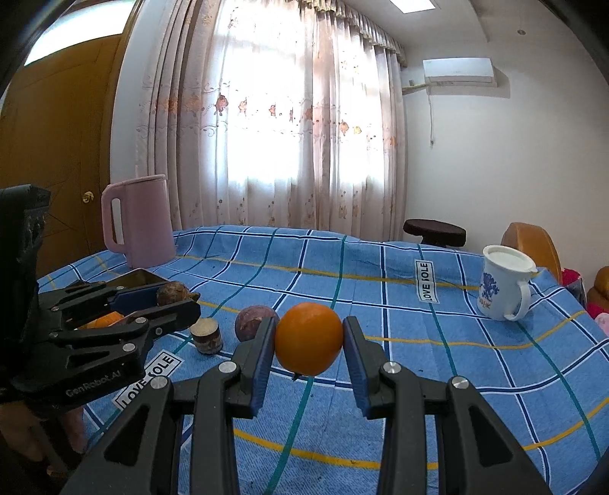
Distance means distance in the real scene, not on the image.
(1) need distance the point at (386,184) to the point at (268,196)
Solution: 1.27 metres
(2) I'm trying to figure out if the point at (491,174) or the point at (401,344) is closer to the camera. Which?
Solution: the point at (401,344)
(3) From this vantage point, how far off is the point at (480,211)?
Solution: 1.81 metres
